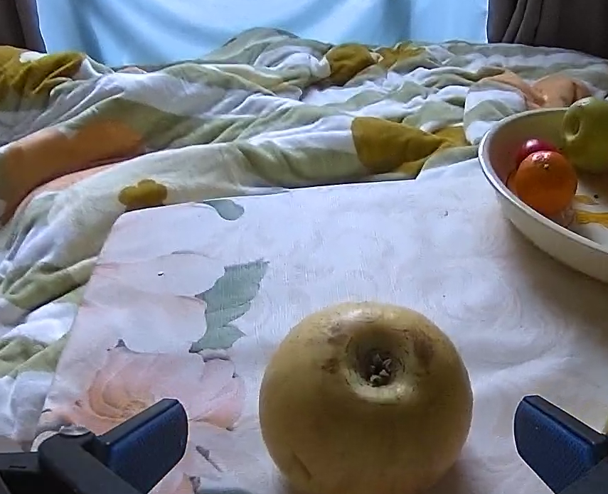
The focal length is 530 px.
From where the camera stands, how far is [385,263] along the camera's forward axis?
0.893 ft

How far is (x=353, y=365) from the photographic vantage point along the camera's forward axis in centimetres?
14.9

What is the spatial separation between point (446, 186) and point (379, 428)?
8.71 inches

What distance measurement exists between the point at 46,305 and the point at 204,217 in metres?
0.349

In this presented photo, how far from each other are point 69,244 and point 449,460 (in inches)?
22.76

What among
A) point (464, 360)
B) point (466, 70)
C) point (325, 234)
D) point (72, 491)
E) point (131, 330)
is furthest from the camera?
point (466, 70)

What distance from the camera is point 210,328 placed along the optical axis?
24.6 cm

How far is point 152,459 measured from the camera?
0.119 m

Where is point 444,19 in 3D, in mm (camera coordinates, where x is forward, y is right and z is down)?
(1426, 401, -679)

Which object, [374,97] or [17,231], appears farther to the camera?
[374,97]

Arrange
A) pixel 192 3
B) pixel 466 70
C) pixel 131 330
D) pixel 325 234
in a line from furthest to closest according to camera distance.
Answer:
pixel 192 3 → pixel 466 70 → pixel 325 234 → pixel 131 330

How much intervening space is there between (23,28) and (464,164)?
3.943 feet

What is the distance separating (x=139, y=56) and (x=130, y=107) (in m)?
0.734

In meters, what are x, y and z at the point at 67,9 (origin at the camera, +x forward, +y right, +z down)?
(1.314, -0.690, -0.688)

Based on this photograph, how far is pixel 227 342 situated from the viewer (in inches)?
9.34

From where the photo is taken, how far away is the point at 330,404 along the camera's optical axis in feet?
0.467

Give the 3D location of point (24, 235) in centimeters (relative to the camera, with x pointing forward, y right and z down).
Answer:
(65.8, -38.5, -2.1)

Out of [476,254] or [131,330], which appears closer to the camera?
[131,330]

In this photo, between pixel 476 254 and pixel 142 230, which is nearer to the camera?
pixel 476 254

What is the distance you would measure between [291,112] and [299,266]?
0.578 metres

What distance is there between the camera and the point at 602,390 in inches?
7.46

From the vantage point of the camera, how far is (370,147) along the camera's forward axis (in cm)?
70.7

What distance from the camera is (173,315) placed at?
25.5 centimetres
